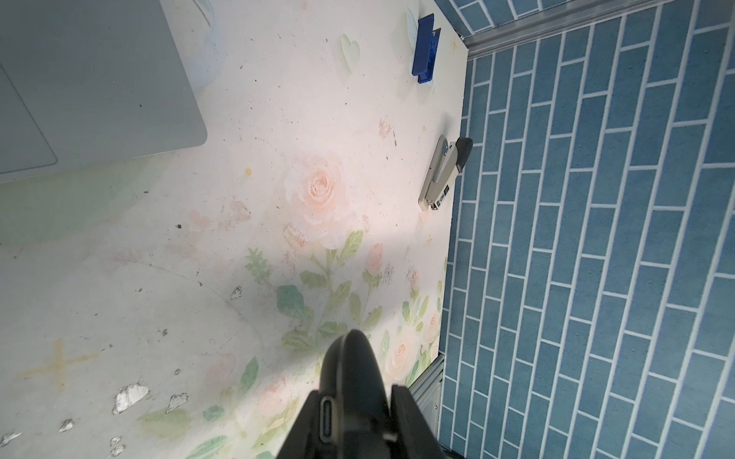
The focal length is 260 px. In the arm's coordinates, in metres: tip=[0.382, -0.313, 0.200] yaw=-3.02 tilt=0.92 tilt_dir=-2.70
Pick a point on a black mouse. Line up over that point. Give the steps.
Black mouse: at (349, 358)
Where the gripper would land: (183, 282)
Offset right in the image ≈ -0.006 m (as if seen from straight overhead; perspective puts the point's pixel right of the landing spot)
Offset up in the image ≈ 0.017 m (as if seen from straight overhead; perspective puts the point's pixel below the landing spot)
Image right, in the arm's axes = (cos(yaw), sin(yaw)) = (cos(-3.02), sin(-3.02)) = (-0.993, -0.121)
Image up, in the arm's axes = (-sin(yaw), cos(yaw)) = (0.121, -0.993)
Move = offset right × image right + offset up × image up = -0.006 × (-0.993, -0.121) + 0.017 × (0.121, -0.993) = (0.008, -0.016) m
New position = tip + move = (0.382, -0.313) + (0.008, -0.016) = (0.390, -0.329) m
Distance to move = √(0.008² + (-0.016)²) = 0.018 m
Lined up before moving (within 0.02 m)? 0.018 < 0.02, so yes
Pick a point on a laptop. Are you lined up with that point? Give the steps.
Laptop: at (100, 79)
Where the gripper would land: (183, 282)
Offset right in the image ≈ -0.028 m
Offset up in the image ≈ 0.129 m
Image right, in the arm's axes = (cos(yaw), sin(yaw)) = (cos(-3.02), sin(-3.02)) = (-0.993, -0.121)
Image up, in the arm's axes = (-sin(yaw), cos(yaw)) = (0.121, -0.993)
Move = offset right × image right + offset up × image up = -0.028 × (-0.993, -0.121) + 0.129 × (0.121, -0.993) = (0.043, -0.125) m
New position = tip + move = (0.382, -0.313) + (0.043, -0.125) = (0.425, -0.438) m
Distance to move = √(0.043² + (-0.125)²) = 0.132 m
Lined up (within 0.02 m)? 0.132 ≥ 0.02, so no
